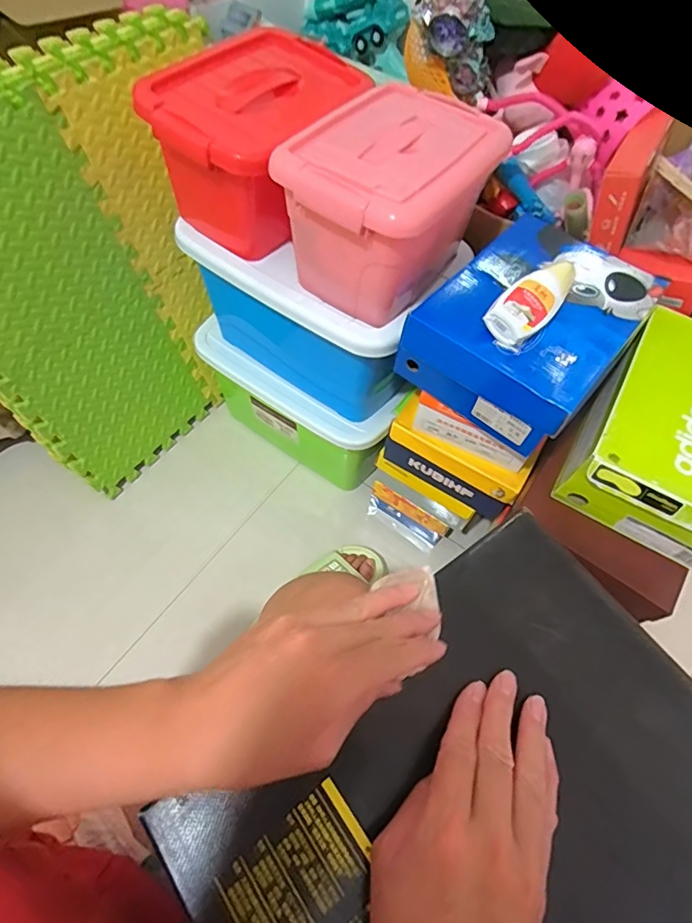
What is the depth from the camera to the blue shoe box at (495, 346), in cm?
61.5
